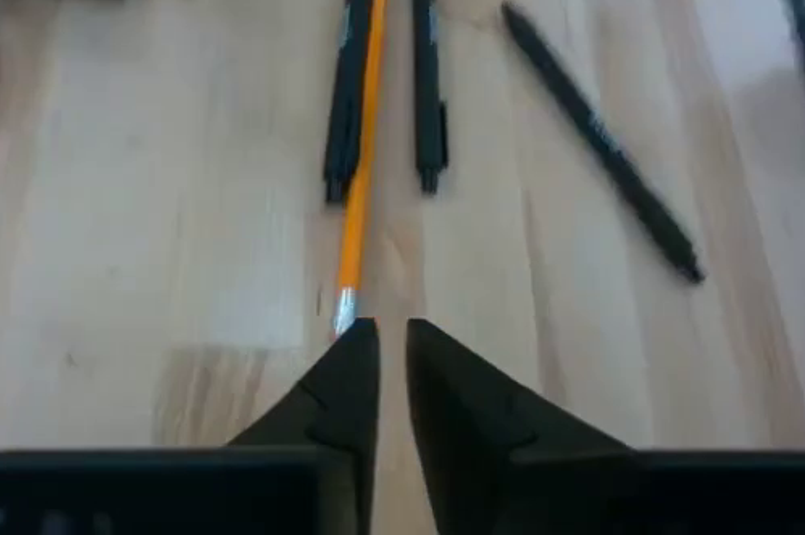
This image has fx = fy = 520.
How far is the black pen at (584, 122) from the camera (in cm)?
22.1
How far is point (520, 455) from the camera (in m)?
0.056
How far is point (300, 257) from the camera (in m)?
0.177
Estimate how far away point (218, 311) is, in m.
0.165
